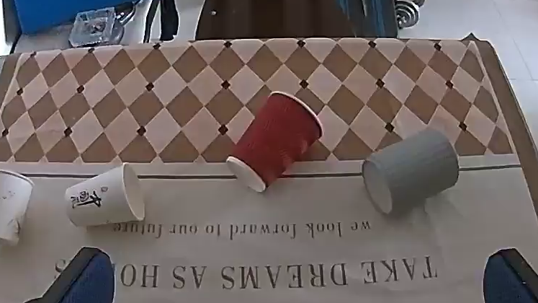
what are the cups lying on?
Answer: a tablecloth with diamonds and lettering
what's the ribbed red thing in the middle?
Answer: It's a red cup tipped on its side.
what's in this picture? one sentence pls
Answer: Several cups lie on their sides on a table covered with a diamond-patterned cloth with printed text, with dark blue gripper tips at the bottom corners.
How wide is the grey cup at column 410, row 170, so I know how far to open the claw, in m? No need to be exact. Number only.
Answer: 0.08
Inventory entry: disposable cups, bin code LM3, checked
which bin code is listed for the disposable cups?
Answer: LM3
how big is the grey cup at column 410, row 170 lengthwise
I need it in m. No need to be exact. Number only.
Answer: 0.12
